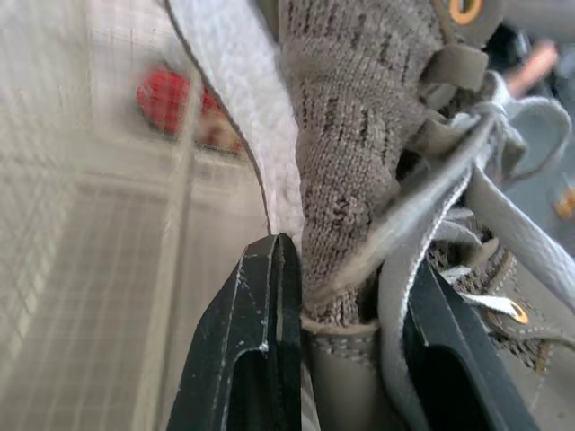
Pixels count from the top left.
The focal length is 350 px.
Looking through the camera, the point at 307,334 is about 2.6 in away.
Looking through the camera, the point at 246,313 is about 2.4 in away.
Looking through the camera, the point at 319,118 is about 3.0 in away.
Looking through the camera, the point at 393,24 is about 2.9 in away.
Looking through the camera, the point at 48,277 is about 9.6 in away.
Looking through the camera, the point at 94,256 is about 10.4 in away.
